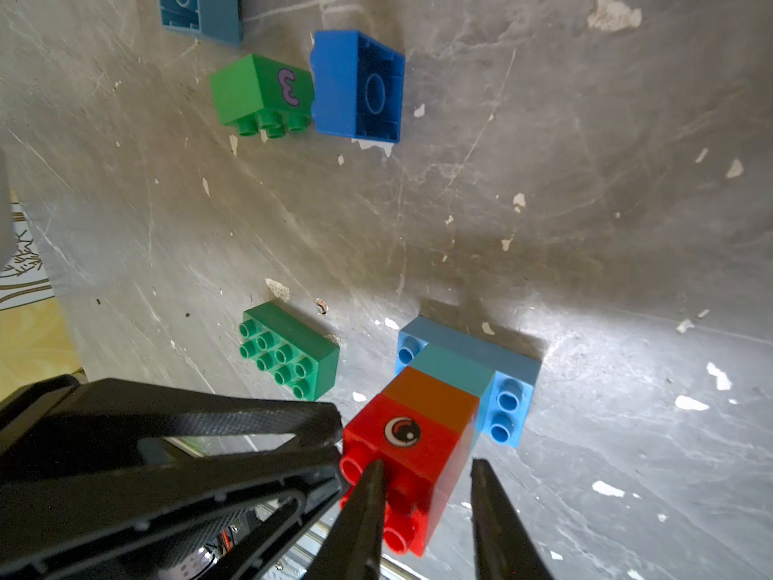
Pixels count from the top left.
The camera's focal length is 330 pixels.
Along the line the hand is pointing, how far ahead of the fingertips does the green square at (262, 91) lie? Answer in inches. 3.7 in or so.
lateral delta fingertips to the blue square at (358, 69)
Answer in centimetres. Should be 2.4 cm left.
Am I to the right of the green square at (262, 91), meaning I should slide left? yep
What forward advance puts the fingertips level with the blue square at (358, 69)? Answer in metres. Something like 0.074 m.
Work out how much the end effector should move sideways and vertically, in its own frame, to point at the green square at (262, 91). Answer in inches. Move the gripper 2.7 in left and 3.8 in up.
